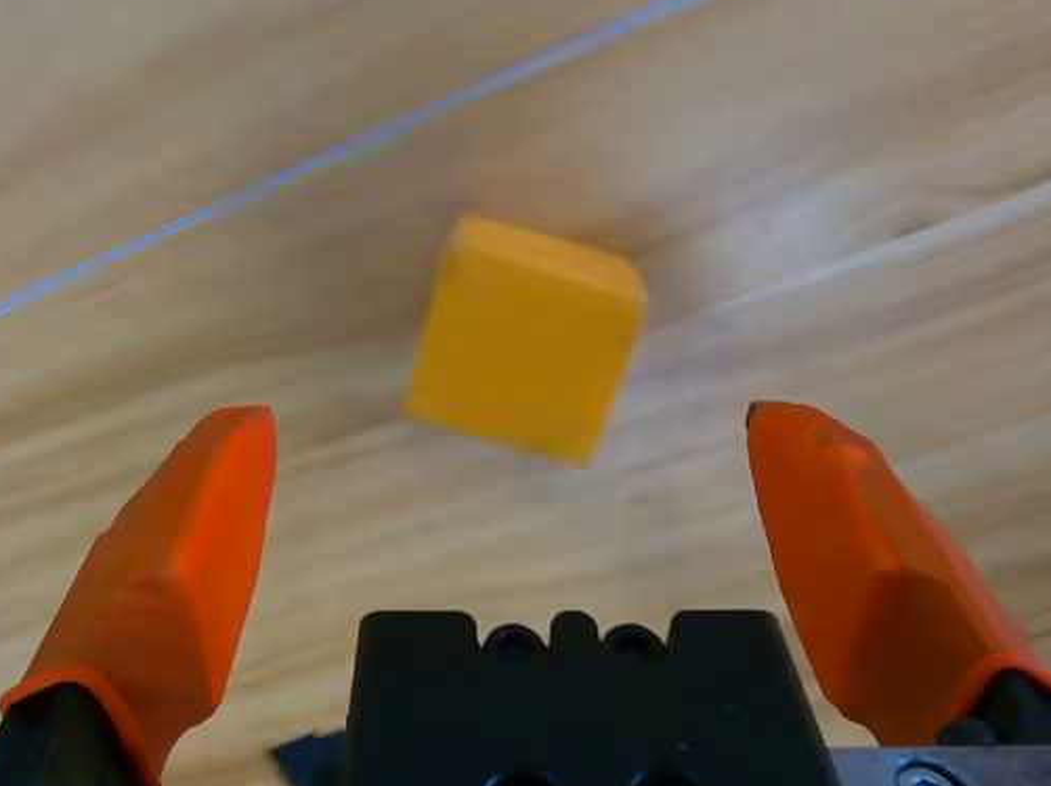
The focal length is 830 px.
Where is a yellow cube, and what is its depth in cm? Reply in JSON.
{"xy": [533, 315], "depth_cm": 16.0}
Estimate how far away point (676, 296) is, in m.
0.197
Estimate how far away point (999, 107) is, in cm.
17.6
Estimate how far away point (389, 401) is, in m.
0.213
